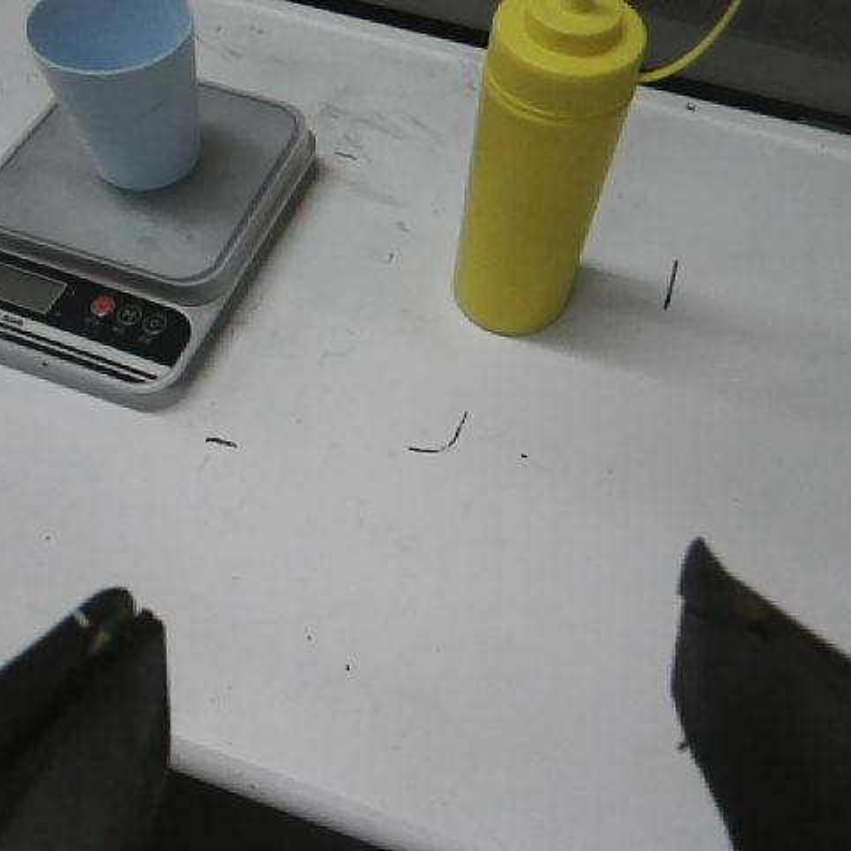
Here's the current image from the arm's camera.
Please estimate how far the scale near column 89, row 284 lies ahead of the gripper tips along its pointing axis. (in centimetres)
Approximately 33.9 cm.
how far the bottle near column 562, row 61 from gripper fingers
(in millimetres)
About 276 mm.
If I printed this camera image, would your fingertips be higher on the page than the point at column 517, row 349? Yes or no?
No.
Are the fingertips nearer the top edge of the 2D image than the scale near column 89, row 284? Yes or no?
No.
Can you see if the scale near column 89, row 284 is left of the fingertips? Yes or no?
yes
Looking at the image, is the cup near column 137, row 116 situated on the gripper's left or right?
From what I can see, left.
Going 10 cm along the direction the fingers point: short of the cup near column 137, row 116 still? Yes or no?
yes
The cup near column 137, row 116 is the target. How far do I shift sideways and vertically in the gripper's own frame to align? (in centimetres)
Move the gripper 12.7 cm to the left and 5.3 cm up.
